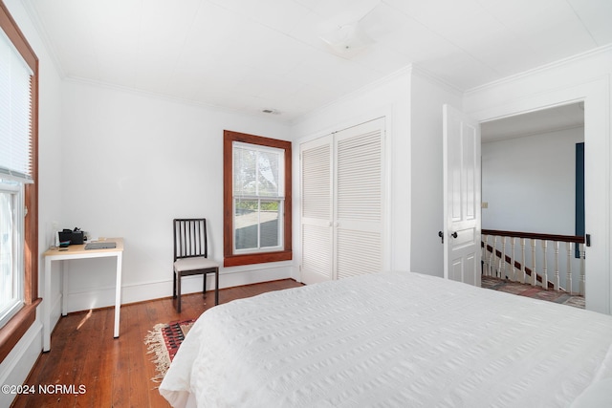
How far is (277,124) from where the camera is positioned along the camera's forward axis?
441cm

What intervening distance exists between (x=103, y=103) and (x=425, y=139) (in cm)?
353

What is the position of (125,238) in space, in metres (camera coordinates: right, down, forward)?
(-2.11, 0.40, 3.30)

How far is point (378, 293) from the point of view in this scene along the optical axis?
5.17 ft

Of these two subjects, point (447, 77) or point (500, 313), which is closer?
point (500, 313)

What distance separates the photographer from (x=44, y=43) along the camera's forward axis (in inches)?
88.9

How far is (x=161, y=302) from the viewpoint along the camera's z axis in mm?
3389

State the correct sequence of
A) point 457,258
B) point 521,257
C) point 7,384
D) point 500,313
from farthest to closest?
1. point 521,257
2. point 457,258
3. point 7,384
4. point 500,313

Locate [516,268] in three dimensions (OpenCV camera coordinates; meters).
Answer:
(3.20, 0.97, 4.27)

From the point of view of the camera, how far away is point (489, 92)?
121 inches

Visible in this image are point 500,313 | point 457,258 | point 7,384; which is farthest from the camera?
point 457,258

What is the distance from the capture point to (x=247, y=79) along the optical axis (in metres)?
3.01

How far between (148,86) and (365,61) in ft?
7.93

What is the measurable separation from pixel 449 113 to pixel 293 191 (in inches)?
96.6

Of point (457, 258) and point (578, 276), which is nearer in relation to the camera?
point (457, 258)

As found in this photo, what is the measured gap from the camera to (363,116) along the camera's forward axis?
3.23 metres

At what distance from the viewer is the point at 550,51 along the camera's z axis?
2.41 m

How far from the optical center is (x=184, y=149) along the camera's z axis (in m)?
3.64

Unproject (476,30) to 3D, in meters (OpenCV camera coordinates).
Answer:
(1.30, -1.32, 2.13)

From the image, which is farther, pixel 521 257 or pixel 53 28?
pixel 521 257

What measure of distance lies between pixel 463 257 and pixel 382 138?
4.95ft

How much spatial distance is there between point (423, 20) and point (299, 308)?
212 centimetres

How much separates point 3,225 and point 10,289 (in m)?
0.44
